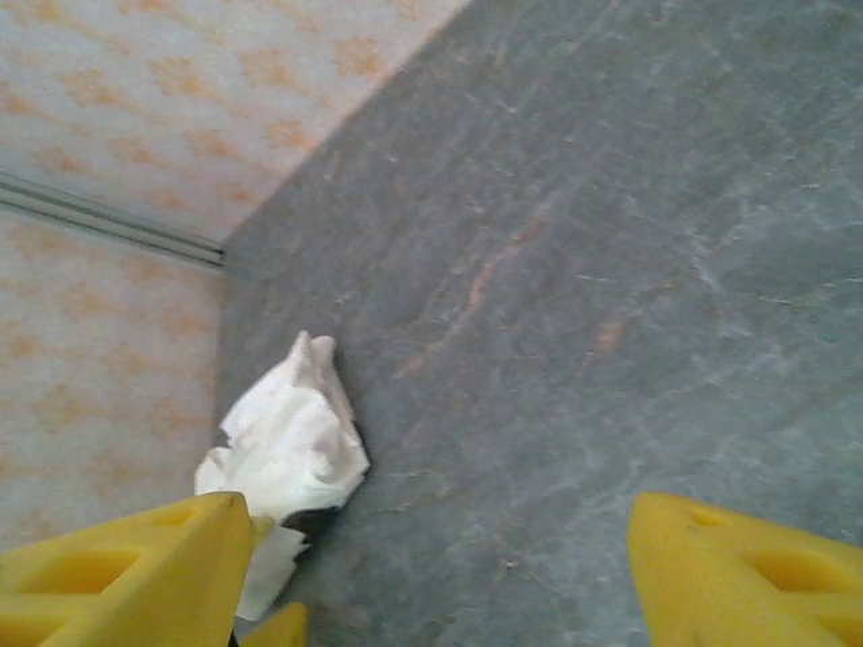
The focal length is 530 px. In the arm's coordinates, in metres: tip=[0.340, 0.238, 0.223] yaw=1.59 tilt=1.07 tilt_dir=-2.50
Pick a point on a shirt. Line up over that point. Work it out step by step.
Shirt: at (290, 446)
Spot straight below the gripper: (783, 509)
Gap right in the picture ≈ -0.326 m
Gap up in the picture ≈ 0.047 m
Picture right, in the arm's axes = (cos(yaw), sin(yaw)) = (cos(1.59), sin(1.59)) = (-0.019, 1.000)
Picture up, in the arm's axes = (-sin(yaw), cos(yaw)) = (-1.000, -0.019)
Move = gap right × picture right + gap up × picture up = -0.326 × (-0.019, 1.000) + 0.047 × (-1.000, -0.019) = (-0.041, -0.327) m
Goal = tip + move = (0.340, 0.238) + (-0.041, -0.327) = (0.299, -0.089) m
Length of the move = √((-0.041)² + (-0.327)²) = 0.330 m
Already lined up (within 0.02 m)? 0.330 ≥ 0.02, so no
